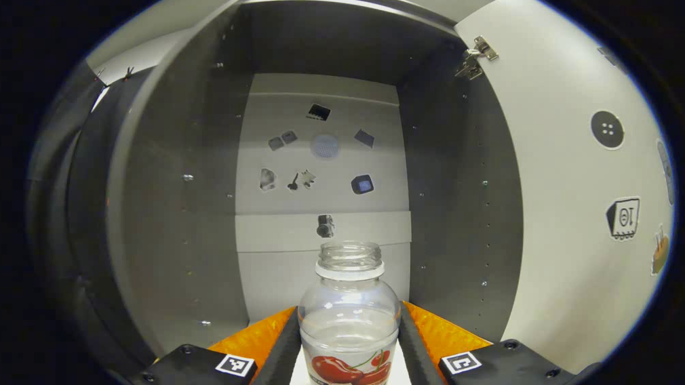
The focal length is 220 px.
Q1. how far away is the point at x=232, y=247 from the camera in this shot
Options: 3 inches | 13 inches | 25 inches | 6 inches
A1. 13 inches

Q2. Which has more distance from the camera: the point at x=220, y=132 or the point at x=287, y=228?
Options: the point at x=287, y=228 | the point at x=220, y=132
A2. the point at x=287, y=228

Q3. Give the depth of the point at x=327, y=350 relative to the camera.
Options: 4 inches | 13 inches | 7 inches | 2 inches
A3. 4 inches

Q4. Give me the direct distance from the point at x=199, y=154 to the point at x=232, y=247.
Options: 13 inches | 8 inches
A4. 8 inches

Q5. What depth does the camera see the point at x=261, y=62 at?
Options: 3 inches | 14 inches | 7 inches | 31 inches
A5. 14 inches

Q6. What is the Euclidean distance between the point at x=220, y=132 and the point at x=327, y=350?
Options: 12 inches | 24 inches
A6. 12 inches

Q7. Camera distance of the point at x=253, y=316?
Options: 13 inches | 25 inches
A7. 13 inches

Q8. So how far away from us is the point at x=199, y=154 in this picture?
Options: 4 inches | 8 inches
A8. 8 inches

